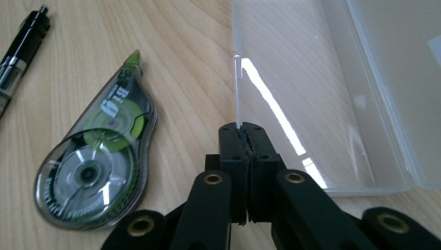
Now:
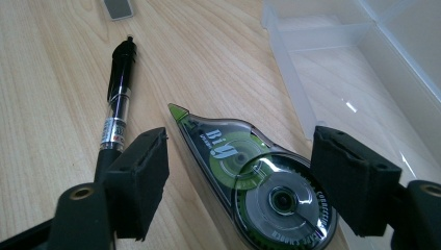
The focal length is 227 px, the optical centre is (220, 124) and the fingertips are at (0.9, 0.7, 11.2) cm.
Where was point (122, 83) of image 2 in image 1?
[16, 54]
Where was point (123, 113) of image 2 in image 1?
[9, 84]
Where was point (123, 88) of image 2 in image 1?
[16, 58]
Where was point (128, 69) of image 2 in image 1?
[28, 40]
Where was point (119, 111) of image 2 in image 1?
[3, 82]
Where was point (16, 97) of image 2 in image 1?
out of view
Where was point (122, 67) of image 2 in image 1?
[22, 37]
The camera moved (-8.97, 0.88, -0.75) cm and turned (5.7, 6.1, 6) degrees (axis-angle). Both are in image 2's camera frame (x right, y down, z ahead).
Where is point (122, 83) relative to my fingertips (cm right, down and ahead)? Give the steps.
Same point in image 1: (16, 54)
Lens distortion: small
With the camera's turn undone = (16, 54) rotated by (-5.7, -6.1, -6) degrees = (-33, 96)
Shift in x = -33 - 122 = -155 px
Pixels from centre = -33 - 220 = -253 px
Depth = (focal length * move right - pixels from centre * move ahead) / shift = (227 * (-8.97) - (-253) * (-0.75)) / (-155) = (-2036.19 - 189.75) / (-155) = -2225.94 / (-155) = 14.4 cm
Right of the camera = (x - centre x) * depth / focal length = (122 - 220) * 14.4 / 227 = -6.2 cm
Down from the camera = (y - centre y) * depth / focal length = (83 - 124) * 14.4 / 227 = -2.6 cm
Offset = (right, down, depth) - fingertips = (-6.2, -2.6, 14.4) - (0.9, 0.7, 11.2) = (-7.1, -3.3, 3.2) cm
Would closing now pinch that exact spot? no
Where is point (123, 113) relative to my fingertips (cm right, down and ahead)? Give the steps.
Same point in image 1: (9, 84)
Lens distortion: small
With the camera's turn undone = (9, 84) rotated by (-5.7, -6.1, -6) degrees = (-41, 130)
Shift in x = -41 - 123 = -164 px
Pixels from centre = -41 - 220 = -261 px
Depth = (focal length * move right - pixels from centre * move ahead) / shift = (227 * (-8.97) - (-261) * (-0.75)) / (-164) = (-2036.19 - 195.75) / (-164) = -2231.94 / (-164) = 13.6 cm
Right of the camera = (x - centre x) * depth / focal length = (123 - 220) * 13.6 / 227 = -5.8 cm
Down from the camera = (y - centre y) * depth / focal length = (113 - 124) * 13.6 / 227 = -0.7 cm
Offset = (right, down, depth) - fingertips = (-5.8, -0.7, 13.6) - (0.9, 0.7, 11.2) = (-6.7, -1.4, 2.4) cm
Would closing now pinch that exact spot? no
